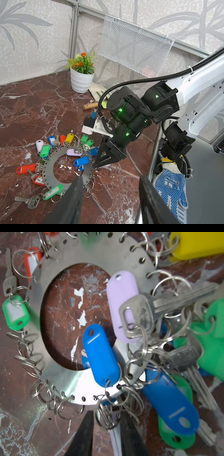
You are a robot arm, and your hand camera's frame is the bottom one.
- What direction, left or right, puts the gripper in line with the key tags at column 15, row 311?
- Hmm, left.
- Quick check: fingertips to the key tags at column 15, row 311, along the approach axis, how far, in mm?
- About 69 mm, forward only.
